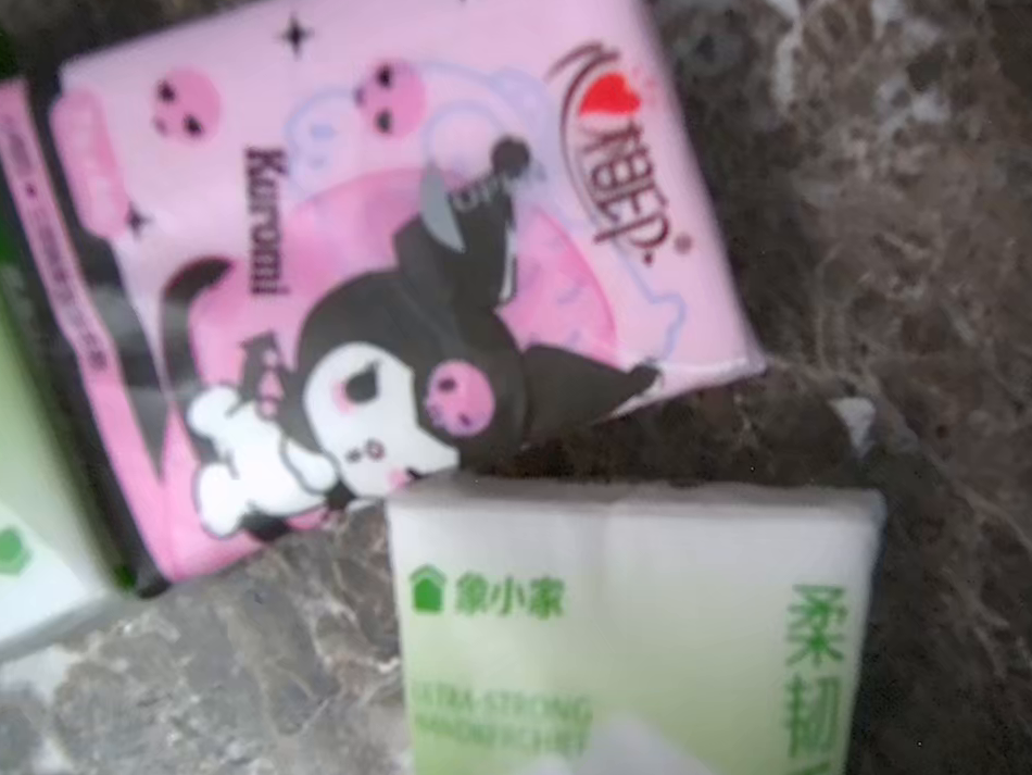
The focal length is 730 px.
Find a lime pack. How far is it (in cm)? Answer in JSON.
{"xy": [623, 766], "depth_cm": 7.4}
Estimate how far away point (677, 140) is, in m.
0.077
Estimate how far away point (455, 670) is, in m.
0.075
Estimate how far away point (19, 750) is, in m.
0.103
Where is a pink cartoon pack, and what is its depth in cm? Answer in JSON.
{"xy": [375, 234], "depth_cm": 7.6}
